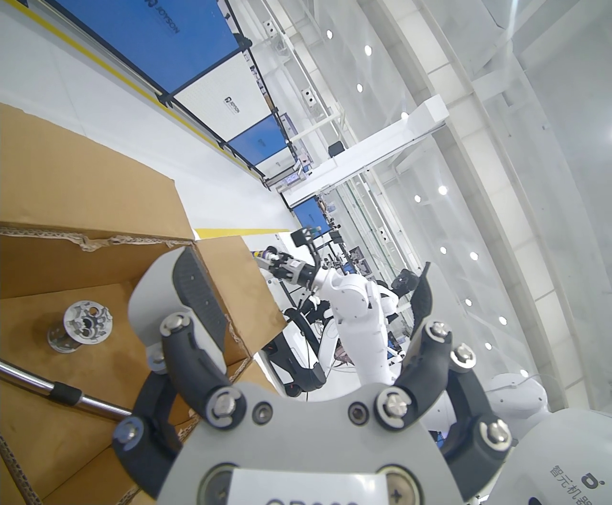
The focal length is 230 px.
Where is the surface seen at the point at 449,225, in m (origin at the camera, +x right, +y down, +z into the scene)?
(4.939, -0.940, 8.134)

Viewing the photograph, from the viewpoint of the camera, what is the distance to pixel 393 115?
7.54 metres

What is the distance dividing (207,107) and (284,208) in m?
4.35

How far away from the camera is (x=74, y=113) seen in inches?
47.99

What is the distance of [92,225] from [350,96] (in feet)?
32.20

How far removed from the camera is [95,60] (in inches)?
61.79

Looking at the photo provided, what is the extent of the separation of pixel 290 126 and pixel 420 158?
463.4cm

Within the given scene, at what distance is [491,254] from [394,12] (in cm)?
816.5

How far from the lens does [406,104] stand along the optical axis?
23.929 feet

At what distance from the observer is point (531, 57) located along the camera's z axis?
16.035 ft

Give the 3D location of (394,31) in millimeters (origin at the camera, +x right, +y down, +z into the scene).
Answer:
(2378, -6465, 6258)

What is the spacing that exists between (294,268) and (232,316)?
195 mm

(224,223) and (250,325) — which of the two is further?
(224,223)

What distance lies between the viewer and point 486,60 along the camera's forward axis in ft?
18.67

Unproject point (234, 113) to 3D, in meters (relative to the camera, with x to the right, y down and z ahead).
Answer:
(-1.092, -1.962, 3.151)

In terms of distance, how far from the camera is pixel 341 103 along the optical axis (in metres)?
8.14

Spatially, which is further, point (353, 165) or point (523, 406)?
point (353, 165)

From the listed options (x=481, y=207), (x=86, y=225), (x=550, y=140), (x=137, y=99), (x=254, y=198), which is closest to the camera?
(x=86, y=225)

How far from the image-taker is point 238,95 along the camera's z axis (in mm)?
2873

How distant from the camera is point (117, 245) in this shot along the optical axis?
0.27 metres

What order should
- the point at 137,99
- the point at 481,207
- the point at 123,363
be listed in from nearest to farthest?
the point at 123,363, the point at 137,99, the point at 481,207

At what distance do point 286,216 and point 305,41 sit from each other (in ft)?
21.41
